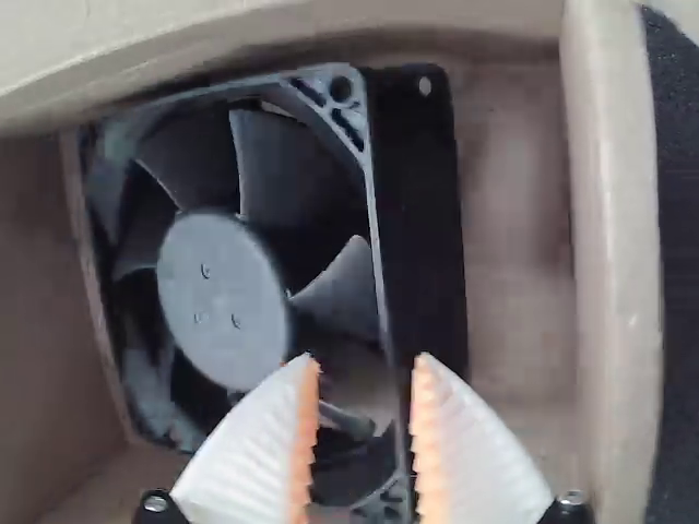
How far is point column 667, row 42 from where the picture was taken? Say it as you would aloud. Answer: Twelve centimetres
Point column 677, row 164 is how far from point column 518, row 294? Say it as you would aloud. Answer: Six centimetres
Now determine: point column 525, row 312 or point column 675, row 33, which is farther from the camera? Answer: Point column 525, row 312
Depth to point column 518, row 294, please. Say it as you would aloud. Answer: Fifteen centimetres
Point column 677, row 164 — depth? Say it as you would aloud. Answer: Thirteen centimetres
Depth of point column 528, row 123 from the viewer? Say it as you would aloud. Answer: Fourteen centimetres
